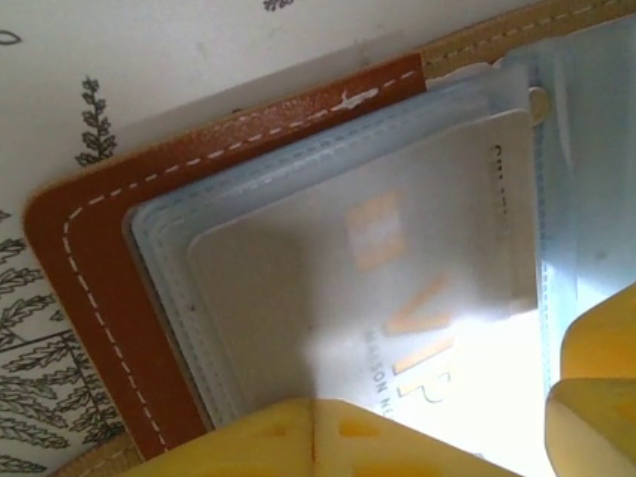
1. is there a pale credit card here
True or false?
true
